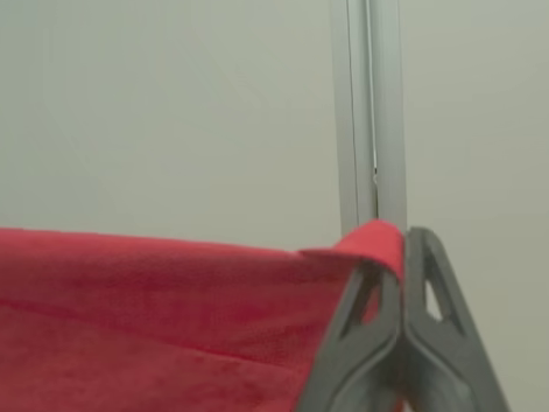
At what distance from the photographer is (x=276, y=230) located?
2.133 ft

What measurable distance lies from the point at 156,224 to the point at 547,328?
45.0 cm

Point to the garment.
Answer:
(0, 382)

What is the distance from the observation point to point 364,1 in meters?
0.61

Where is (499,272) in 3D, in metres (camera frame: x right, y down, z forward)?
(0.219, 0.067, 0.542)

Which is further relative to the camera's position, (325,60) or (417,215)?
(325,60)

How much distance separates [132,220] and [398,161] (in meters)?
0.33

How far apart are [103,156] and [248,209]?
20.3 cm

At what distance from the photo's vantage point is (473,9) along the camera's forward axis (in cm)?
54.8

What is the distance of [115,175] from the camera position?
0.74 meters

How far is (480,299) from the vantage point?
548 mm

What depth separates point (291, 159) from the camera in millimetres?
643

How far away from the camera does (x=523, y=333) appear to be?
1.744 feet

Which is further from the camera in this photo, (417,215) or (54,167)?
(54,167)

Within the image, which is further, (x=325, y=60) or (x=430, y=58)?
(x=325, y=60)

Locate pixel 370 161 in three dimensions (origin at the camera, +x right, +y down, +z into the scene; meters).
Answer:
(0.099, -0.047, 0.607)

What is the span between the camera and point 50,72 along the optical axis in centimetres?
78.2

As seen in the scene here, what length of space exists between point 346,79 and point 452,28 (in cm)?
12.4
